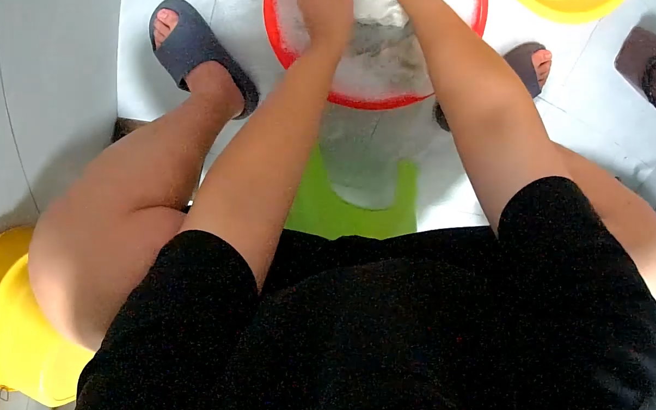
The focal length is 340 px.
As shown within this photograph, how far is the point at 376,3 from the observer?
449 mm

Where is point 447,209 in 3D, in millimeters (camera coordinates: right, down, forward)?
(270, 13, 730)

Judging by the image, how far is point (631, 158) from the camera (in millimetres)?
779

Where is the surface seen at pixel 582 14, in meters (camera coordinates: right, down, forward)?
(0.477, -0.349, 0.418)

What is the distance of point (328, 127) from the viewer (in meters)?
0.764

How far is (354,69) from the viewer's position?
53.4 cm

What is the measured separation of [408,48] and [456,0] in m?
0.120

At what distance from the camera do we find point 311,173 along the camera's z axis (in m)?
0.688

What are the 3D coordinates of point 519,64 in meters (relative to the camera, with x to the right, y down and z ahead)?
(0.415, -0.300, 0.597)

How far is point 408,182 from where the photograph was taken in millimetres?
770

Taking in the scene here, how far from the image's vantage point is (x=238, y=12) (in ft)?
1.741

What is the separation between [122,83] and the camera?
0.615 m

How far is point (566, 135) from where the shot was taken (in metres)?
0.692
